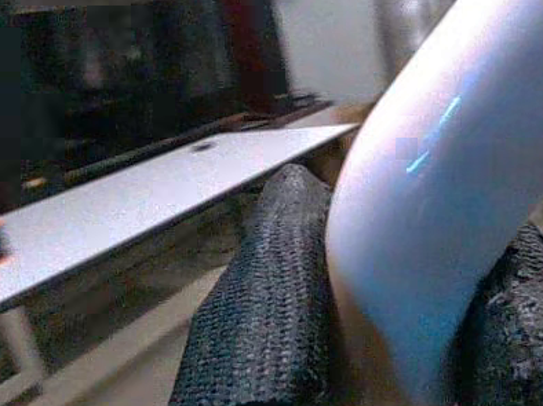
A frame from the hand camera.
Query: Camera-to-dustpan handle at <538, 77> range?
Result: About 5.6 cm from the camera.
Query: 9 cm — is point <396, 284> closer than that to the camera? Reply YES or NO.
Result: YES.
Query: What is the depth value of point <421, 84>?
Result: 6.4 cm from the camera.
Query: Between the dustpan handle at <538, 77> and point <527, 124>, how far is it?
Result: Around 0.5 cm, point to point.
